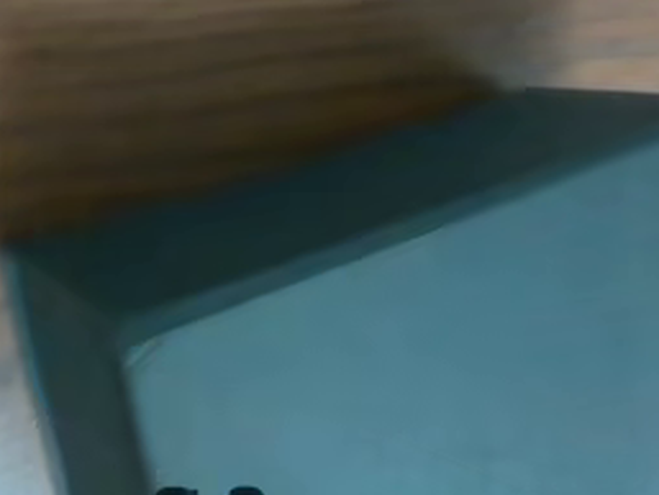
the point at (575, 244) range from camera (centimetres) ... 22.3
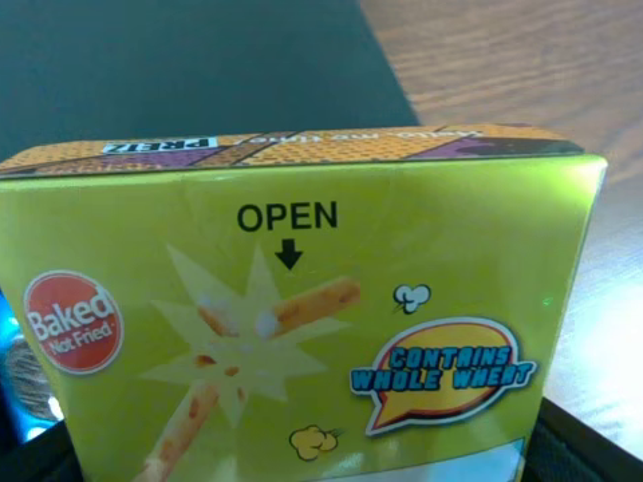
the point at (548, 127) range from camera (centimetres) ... 29.4
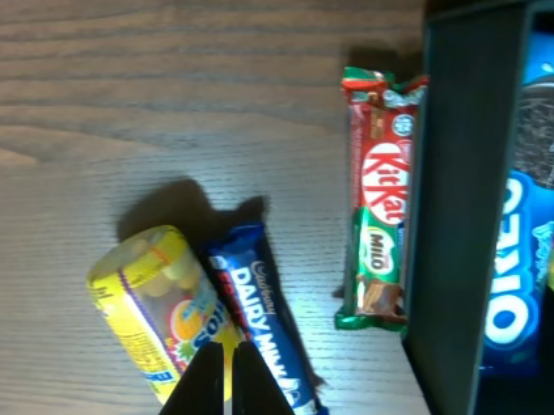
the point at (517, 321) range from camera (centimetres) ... 21.3
